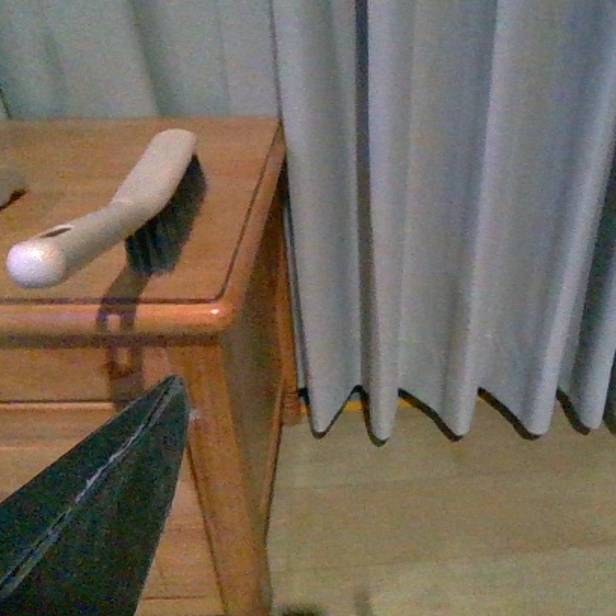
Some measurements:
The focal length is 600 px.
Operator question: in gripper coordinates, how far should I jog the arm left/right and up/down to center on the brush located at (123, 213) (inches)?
Move the gripper 6.6 in to the left and 3.5 in down.

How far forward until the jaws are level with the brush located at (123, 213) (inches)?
Around 10.3 in to go.

